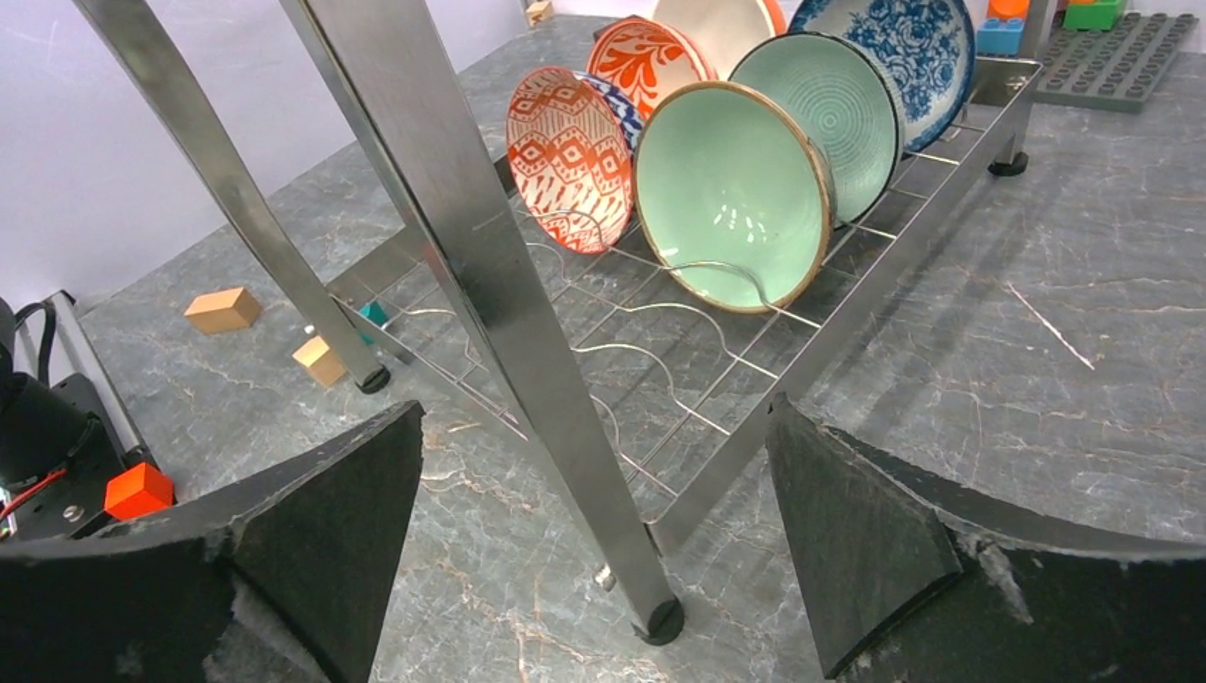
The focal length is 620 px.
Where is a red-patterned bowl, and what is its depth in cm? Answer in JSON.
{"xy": [566, 148], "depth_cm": 43.2}
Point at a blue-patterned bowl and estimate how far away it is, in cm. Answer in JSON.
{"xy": [915, 34], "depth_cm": 38.1}
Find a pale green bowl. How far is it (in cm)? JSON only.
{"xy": [734, 191], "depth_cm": 32.9}
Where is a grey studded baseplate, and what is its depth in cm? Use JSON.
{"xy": [1107, 64], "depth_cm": 45.2}
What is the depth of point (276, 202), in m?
0.684
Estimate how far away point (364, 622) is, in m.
0.113
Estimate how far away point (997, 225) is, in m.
0.382
